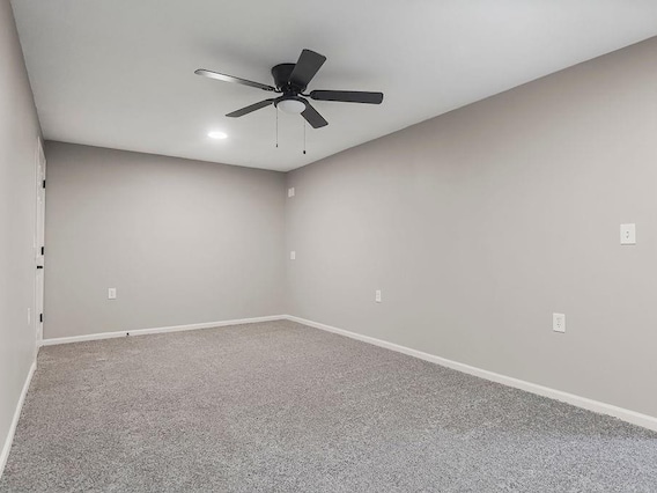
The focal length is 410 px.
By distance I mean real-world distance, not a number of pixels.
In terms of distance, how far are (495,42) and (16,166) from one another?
2.89m

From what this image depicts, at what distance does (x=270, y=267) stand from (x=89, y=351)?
2.46 meters

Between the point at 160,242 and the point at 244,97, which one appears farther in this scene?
the point at 160,242

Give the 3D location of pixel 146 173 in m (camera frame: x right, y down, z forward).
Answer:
(-2.21, -0.89, 5.04)

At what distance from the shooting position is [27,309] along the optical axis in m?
3.04

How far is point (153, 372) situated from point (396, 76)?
299cm

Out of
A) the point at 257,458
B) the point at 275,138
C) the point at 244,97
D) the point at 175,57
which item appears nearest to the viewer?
the point at 257,458

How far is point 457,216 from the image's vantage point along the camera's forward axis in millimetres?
3443

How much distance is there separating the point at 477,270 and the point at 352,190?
193cm

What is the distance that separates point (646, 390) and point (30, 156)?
4381 millimetres

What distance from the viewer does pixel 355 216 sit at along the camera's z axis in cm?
468

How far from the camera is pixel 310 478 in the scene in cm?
178

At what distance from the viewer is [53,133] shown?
422 centimetres

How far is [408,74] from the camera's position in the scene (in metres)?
2.78

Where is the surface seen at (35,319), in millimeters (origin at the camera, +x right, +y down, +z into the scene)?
(-2573, 646, 3679)

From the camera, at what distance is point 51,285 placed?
4.49 m

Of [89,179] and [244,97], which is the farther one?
[89,179]

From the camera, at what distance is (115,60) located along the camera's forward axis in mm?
2626

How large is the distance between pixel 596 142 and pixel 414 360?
225cm

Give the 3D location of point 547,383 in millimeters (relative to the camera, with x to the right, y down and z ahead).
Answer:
(1499, 936, 2735)

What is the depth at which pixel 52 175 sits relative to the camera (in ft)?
14.8

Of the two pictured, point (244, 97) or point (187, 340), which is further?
point (187, 340)

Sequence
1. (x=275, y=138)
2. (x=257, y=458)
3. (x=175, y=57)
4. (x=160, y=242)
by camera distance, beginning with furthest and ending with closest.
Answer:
(x=160, y=242), (x=275, y=138), (x=175, y=57), (x=257, y=458)
